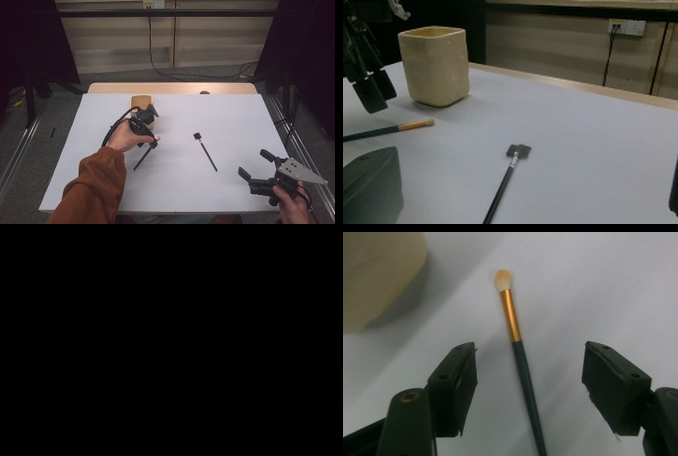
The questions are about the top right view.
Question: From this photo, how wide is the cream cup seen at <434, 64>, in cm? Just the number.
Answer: 9.9

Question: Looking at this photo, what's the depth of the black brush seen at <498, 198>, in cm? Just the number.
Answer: 25.7

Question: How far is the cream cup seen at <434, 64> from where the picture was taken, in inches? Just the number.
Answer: 15.8

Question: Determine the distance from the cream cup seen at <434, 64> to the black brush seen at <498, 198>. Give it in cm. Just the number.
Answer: 23.9

